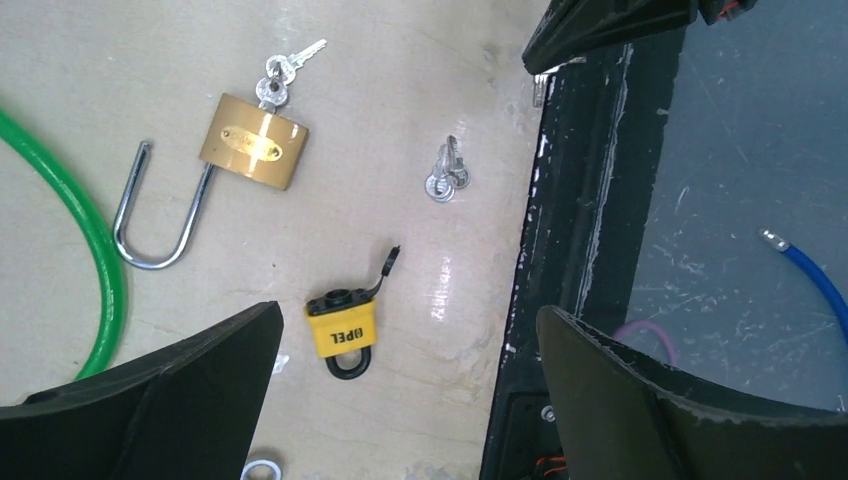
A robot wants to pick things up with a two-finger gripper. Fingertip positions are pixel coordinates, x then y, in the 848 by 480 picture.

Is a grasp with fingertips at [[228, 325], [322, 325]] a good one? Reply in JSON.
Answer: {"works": false, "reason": "finger_hits_object"}

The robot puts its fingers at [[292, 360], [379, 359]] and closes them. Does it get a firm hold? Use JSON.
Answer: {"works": false, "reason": "slips"}

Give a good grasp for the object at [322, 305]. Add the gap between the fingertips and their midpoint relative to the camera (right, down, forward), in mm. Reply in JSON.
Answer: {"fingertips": [[338, 274], [355, 354]], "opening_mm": 63, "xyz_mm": [-61, 52, 315]}

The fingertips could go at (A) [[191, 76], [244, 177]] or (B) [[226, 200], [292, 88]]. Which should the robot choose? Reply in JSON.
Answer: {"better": "B", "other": "finger_hits_object"}

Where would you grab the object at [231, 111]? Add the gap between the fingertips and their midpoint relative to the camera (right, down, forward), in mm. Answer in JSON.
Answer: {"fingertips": [[240, 190], [275, 97]], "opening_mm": 66, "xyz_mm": [-116, -67, 287]}

